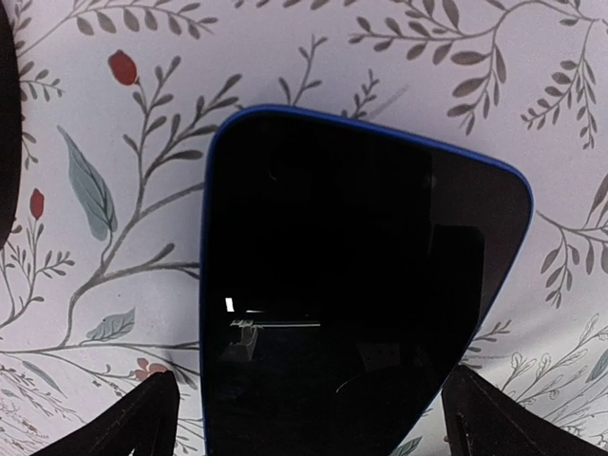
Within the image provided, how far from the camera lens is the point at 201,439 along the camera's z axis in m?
0.115

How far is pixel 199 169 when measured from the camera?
73 mm

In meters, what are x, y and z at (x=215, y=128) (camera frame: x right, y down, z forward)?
(-0.020, -0.022, 0.069)

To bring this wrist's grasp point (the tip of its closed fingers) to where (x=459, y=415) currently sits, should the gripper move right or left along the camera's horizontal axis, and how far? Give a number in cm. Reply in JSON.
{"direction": "right", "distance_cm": 4.6}

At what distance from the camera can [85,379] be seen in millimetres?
105

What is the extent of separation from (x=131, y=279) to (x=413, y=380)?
94 mm

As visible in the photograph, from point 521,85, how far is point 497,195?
0.029m

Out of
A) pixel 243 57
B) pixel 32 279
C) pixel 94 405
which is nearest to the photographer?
pixel 243 57

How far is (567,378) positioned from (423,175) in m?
0.132

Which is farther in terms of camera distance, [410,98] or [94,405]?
[94,405]

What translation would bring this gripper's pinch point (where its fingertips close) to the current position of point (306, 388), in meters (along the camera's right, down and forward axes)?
(-0.001, 0.000, 0.002)

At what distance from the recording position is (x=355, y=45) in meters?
0.062

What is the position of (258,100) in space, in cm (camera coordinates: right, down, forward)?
(-1.0, -2.7, 6.7)

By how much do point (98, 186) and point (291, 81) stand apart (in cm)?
5.7

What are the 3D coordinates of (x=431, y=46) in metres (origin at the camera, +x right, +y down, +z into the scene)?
(0.028, -0.040, 0.061)

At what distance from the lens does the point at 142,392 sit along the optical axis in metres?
0.075

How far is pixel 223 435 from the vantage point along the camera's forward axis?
0.357ft

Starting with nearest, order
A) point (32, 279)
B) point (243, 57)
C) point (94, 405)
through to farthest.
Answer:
point (243, 57), point (32, 279), point (94, 405)

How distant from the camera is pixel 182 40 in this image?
0.061 m

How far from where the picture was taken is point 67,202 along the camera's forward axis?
0.076 m

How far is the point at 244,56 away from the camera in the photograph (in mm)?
63

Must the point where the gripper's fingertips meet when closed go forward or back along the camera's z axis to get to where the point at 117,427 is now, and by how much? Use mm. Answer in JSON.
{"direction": "back", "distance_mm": 35}

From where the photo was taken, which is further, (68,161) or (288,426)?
(288,426)

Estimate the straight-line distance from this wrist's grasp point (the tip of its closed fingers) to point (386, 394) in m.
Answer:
0.027

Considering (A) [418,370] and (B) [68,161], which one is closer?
(B) [68,161]

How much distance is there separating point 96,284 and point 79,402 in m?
0.083

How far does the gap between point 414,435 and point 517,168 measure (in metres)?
0.113
